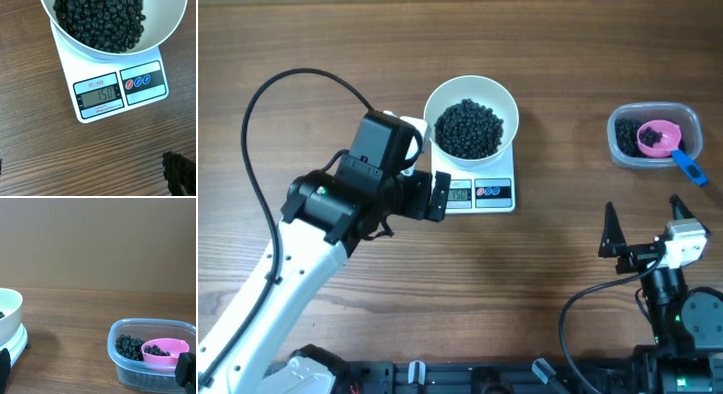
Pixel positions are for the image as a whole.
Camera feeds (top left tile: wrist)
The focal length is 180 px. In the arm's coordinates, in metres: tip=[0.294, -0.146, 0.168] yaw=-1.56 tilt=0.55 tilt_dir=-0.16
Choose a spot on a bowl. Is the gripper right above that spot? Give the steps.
Bowl: at (167, 33)
Spot straight below the gripper: (73, 129)
Error right in the image ≈ 0.097 m
Error up in the image ≈ 0.115 m
Image right, in the arm's axes = (cos(yaw), sin(yaw)) = (cos(-1.56), sin(-1.56)) = (0.011, -1.000)
Image up, in the arm's axes = (-sin(yaw), cos(yaw)) = (1.000, 0.011)
Move = error right × image right + error up × image up = 0.097 × (0.011, -1.000) + 0.115 × (1.000, 0.011) = (0.116, -0.096) m
Goal = tip + move = (0.294, -0.146) + (0.116, -0.096) = (0.410, -0.242) m
Length of the move = √(0.116² + (-0.096)²) = 0.151 m
Lined up (within 0.02 m)? 0.151 ≥ 0.02, so no
